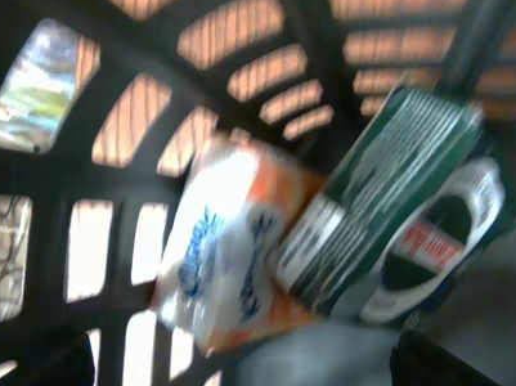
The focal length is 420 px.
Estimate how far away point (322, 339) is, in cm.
17.0
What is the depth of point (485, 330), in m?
0.15
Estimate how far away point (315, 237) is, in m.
0.11
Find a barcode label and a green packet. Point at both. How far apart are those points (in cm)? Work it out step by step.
Barcode label: at (322, 215), depth ≈ 11.2 cm
Green packet: at (417, 142), depth ≈ 10.7 cm
Difference in the image plane ≈ 3.0 cm
Depth difference = 11.2 − 10.7 = 0.5 cm
Distance = √(difference in the image plane² + depth difference²) = √(3.0² + 0.5²) = 3.0 cm
